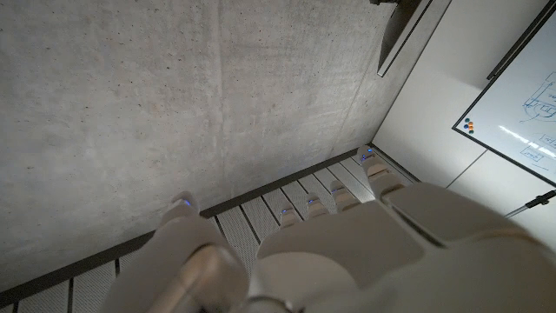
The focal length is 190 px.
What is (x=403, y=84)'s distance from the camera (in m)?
2.47

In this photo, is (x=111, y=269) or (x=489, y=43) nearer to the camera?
(x=111, y=269)

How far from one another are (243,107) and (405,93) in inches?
95.24

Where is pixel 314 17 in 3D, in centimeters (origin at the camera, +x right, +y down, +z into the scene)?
(21.4, -68.7, 100.5)

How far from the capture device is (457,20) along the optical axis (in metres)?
1.98

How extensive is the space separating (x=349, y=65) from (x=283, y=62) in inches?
26.48

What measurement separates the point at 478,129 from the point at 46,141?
10.459 ft

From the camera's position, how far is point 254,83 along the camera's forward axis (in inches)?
40.21

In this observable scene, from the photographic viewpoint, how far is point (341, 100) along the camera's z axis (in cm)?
166.1

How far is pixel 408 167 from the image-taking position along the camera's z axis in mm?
2675

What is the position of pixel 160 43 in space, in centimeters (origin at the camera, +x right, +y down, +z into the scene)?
(-40.3, -38.7, 68.6)

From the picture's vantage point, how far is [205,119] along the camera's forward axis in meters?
0.97

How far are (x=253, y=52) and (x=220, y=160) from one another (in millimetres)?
602

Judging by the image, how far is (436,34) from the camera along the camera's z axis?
6.984 feet

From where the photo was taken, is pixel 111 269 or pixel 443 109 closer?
pixel 111 269

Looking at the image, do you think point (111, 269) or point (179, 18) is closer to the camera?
point (179, 18)

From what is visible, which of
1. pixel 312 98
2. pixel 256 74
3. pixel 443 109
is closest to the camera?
pixel 256 74

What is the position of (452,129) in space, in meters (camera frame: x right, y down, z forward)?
(2.020, -0.340, 2.190)

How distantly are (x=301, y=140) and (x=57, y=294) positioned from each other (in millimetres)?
1741

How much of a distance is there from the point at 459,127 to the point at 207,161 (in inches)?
103.28

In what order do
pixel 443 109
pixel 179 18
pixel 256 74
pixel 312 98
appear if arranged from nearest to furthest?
pixel 179 18
pixel 256 74
pixel 312 98
pixel 443 109

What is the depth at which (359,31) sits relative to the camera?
1.29 metres

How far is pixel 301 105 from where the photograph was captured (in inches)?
53.96
